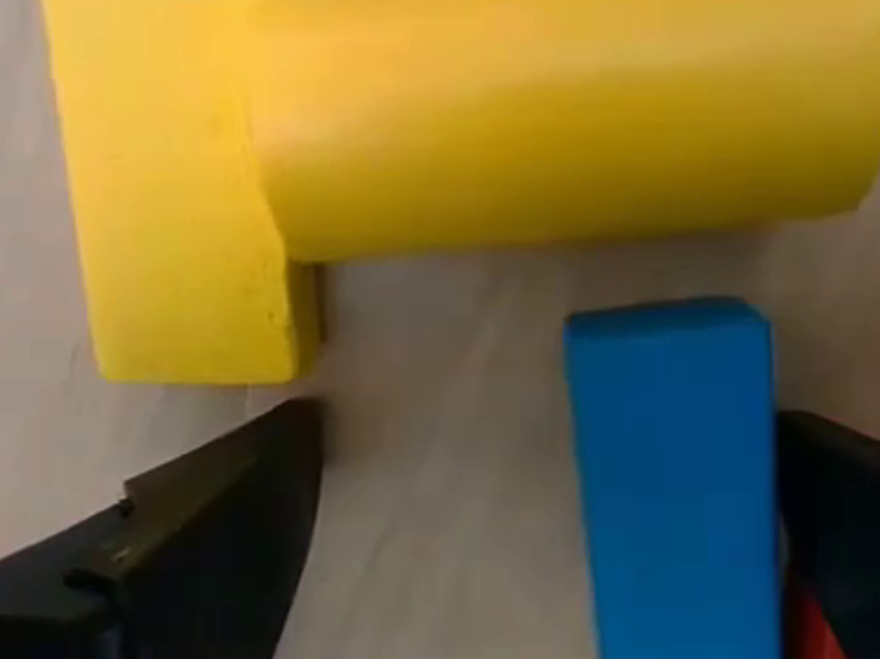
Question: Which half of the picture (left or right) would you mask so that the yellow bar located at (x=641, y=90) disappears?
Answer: right

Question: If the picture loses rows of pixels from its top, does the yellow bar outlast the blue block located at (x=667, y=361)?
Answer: no

